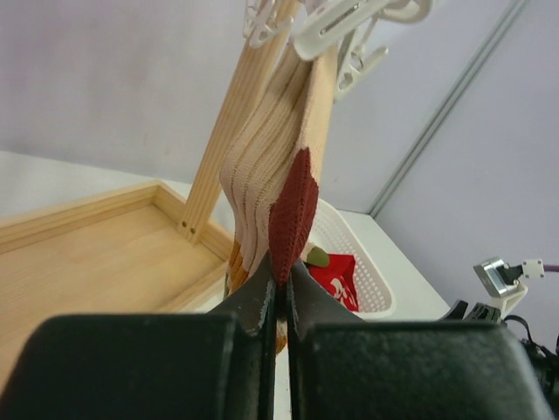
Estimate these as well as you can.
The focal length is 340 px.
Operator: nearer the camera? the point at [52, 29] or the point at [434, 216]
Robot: the point at [52, 29]
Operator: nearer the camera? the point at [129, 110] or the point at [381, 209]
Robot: the point at [129, 110]
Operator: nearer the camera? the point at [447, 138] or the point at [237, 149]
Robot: the point at [237, 149]
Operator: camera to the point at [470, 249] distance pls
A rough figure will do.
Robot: ~887 millimetres
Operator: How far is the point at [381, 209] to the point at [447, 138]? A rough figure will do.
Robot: ~298 millimetres
